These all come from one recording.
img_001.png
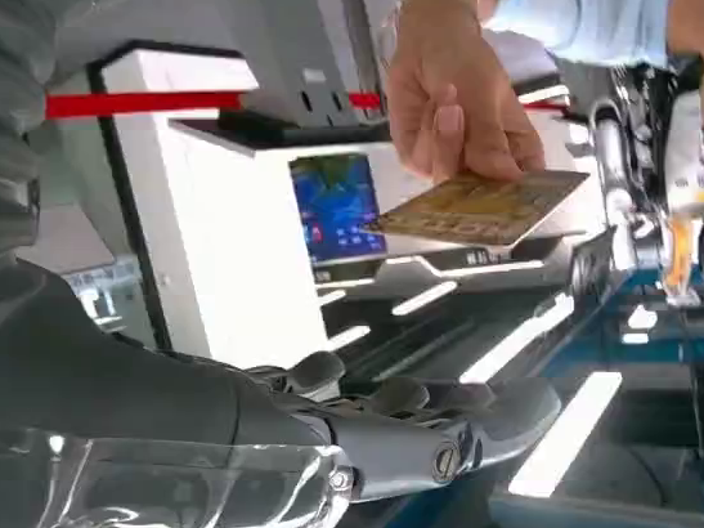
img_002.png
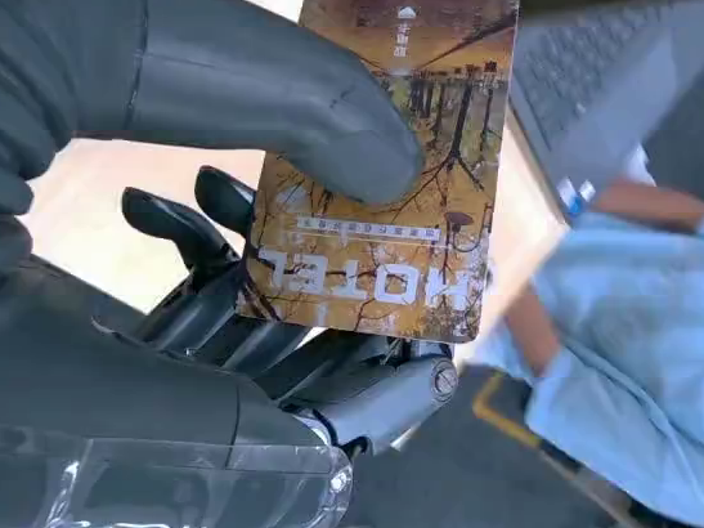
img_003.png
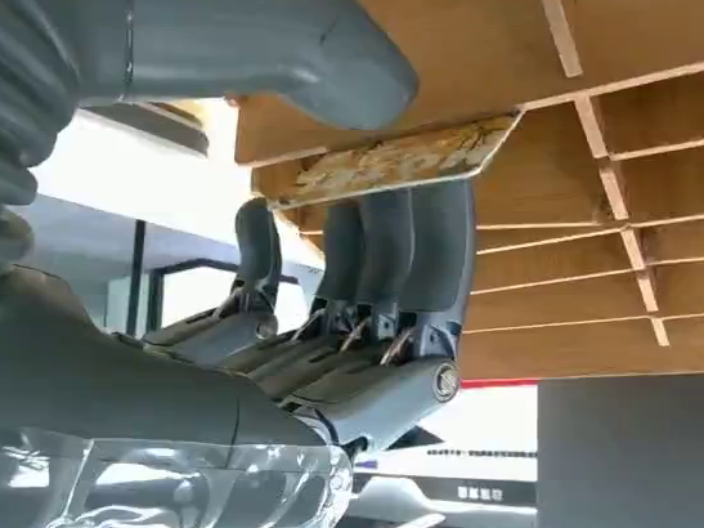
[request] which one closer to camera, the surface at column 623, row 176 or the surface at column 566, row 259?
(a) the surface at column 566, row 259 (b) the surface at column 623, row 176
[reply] b
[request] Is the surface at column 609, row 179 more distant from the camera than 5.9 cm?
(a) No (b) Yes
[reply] b
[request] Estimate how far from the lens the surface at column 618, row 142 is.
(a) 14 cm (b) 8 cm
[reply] a
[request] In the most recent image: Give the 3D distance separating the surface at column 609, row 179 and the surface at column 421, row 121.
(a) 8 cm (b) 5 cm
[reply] b
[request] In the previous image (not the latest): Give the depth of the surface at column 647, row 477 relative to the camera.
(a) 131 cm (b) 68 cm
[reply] b
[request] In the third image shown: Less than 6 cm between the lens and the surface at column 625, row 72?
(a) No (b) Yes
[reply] a
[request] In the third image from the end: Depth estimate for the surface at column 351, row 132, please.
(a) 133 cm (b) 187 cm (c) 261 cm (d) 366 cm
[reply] a
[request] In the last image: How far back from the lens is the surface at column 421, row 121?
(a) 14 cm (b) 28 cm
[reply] a
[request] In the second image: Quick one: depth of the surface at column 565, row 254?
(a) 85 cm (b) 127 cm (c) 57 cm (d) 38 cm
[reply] a
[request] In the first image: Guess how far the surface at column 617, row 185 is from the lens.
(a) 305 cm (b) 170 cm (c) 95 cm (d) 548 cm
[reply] b
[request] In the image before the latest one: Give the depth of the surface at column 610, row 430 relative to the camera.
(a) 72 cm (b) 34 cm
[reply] a
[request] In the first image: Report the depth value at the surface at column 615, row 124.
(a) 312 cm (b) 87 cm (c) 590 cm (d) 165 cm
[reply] d
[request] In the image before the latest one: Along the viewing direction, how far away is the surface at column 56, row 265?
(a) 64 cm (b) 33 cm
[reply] b
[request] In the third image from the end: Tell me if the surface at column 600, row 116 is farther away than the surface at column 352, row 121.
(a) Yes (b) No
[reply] a
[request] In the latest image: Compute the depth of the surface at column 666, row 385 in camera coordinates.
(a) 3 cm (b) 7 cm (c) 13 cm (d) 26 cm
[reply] d
